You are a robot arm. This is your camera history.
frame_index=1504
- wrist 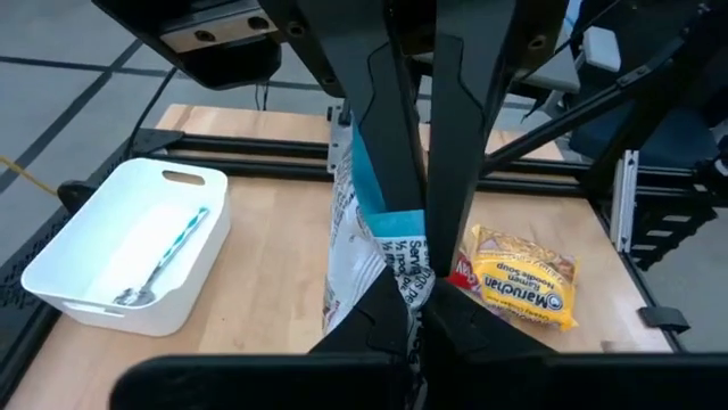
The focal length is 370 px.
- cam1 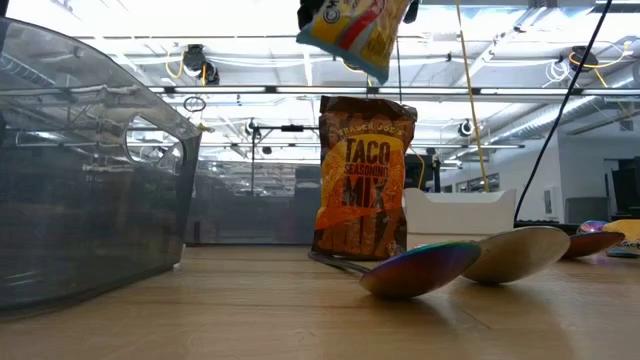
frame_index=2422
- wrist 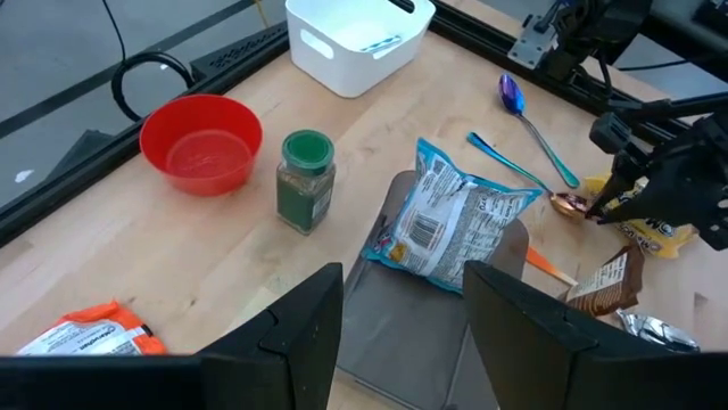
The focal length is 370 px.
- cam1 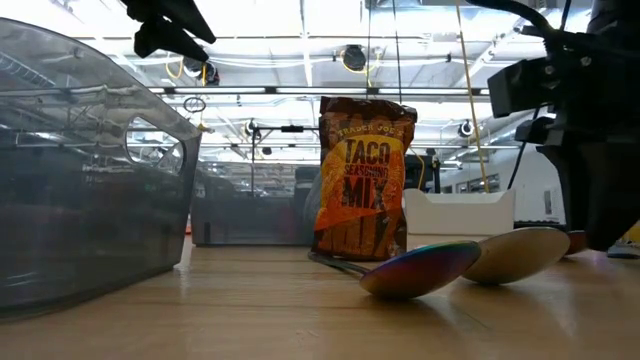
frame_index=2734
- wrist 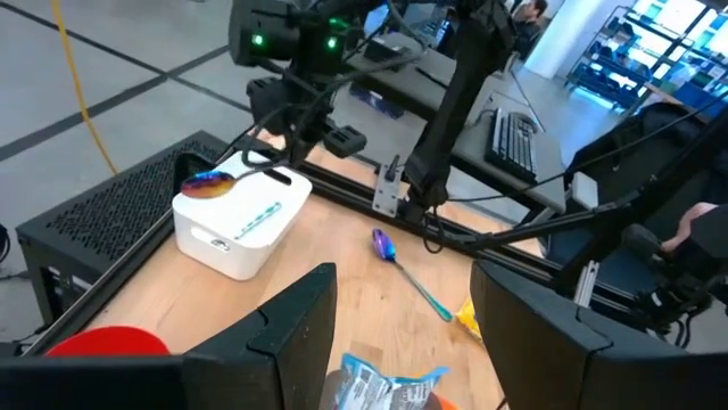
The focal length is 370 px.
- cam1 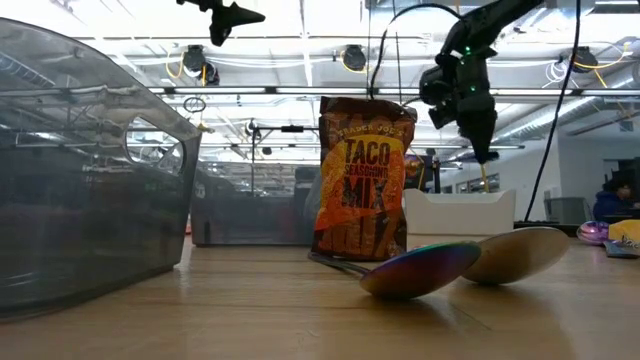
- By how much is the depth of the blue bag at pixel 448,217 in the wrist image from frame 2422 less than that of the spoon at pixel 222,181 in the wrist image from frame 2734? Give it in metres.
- 0.161 metres
